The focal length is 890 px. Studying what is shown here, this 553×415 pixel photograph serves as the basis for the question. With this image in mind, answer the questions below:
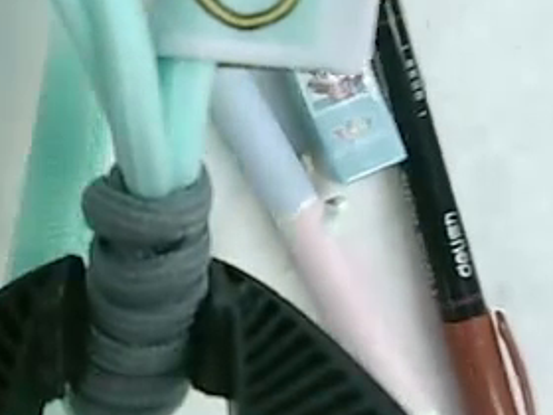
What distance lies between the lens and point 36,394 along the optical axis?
0.363ft

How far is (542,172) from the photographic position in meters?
0.22

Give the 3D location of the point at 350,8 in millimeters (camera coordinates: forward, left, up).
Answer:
(103, -8, 23)

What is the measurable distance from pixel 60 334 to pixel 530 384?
0.450 ft

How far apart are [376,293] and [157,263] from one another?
10.2 cm

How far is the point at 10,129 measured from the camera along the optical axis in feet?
0.65

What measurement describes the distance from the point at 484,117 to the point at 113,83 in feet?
0.40

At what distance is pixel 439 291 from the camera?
0.21m

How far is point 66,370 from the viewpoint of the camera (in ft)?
0.41

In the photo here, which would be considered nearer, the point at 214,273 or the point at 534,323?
the point at 214,273

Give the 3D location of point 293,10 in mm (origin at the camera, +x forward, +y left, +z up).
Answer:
(103, -2, 23)

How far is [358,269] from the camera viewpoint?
0.701 feet

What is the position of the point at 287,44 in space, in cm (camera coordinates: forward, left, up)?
(10.5, -0.1, 1.9)

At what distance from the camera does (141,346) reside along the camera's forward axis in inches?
4.98

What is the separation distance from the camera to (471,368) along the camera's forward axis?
0.21m

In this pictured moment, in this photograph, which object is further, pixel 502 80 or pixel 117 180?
pixel 502 80

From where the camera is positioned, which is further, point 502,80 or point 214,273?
point 502,80

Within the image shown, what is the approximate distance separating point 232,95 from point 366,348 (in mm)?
67

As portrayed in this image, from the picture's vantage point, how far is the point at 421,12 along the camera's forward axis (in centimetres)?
20.5

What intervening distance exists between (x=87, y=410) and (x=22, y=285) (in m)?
0.02

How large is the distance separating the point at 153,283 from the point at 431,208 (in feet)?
0.33
